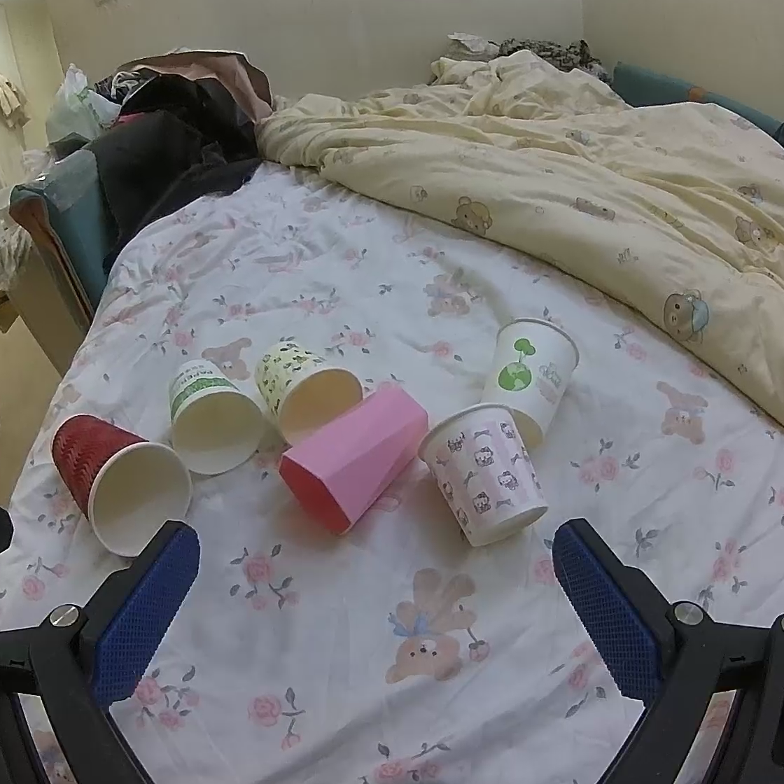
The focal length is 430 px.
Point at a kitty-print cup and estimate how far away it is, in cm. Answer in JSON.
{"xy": [476, 455], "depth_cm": 24.8}
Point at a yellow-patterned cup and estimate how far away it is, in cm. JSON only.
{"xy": [305, 392], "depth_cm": 30.0}
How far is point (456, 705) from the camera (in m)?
0.191
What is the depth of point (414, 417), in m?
0.296
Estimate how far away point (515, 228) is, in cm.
45.8
